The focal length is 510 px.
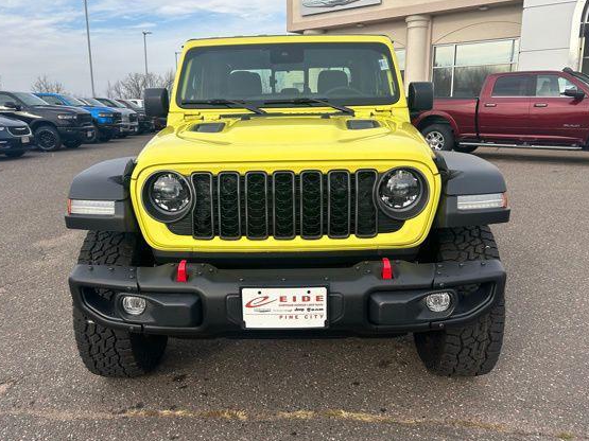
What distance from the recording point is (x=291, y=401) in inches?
99.3

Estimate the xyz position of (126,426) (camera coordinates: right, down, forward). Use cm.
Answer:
(-77, 95, 232)

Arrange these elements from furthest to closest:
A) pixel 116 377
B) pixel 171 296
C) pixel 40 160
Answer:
pixel 40 160, pixel 116 377, pixel 171 296

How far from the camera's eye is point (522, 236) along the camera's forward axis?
17.6ft

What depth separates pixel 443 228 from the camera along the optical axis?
241 centimetres

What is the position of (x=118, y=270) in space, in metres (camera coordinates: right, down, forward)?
(-0.77, 0.22, 2.20)

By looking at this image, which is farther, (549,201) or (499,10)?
(499,10)

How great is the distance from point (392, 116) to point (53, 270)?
10.3 feet

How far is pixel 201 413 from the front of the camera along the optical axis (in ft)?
7.93

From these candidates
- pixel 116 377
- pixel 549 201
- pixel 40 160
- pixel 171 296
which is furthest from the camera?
pixel 40 160

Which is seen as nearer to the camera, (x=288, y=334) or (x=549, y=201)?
(x=288, y=334)

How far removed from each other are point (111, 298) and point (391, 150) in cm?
141

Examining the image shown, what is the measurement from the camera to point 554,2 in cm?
1549

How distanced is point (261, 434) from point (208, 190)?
1116 mm

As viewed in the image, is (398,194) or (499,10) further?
(499,10)

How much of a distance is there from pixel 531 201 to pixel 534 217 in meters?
0.98

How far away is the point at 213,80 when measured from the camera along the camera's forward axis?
11.4 feet

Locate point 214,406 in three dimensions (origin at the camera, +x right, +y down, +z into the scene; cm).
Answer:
(-39, 91, 248)

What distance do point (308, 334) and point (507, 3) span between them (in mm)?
19795

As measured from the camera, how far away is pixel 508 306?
3567mm

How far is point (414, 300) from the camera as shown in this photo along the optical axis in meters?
2.13

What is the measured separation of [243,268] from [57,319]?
1.82m

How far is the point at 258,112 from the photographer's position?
317 cm
